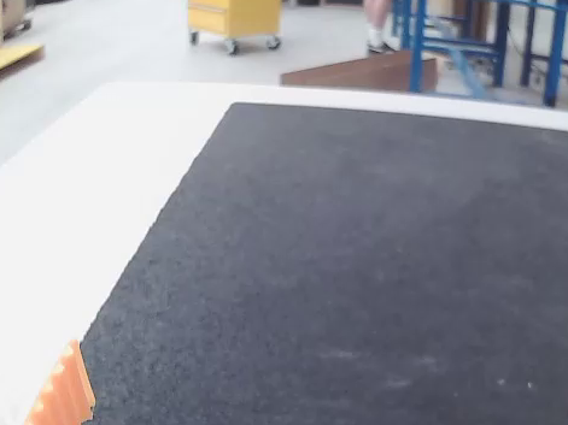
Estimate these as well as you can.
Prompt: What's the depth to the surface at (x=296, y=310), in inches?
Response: Roughly 19.0 in.

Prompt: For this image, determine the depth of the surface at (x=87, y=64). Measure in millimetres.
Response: 4600 mm.

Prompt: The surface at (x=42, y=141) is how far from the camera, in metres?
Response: It's roughly 0.839 m from the lens.

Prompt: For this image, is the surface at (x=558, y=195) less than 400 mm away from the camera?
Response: nope

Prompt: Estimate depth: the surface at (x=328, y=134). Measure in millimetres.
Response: Somewhere near 846 mm.

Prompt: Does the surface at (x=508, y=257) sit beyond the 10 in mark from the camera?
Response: yep

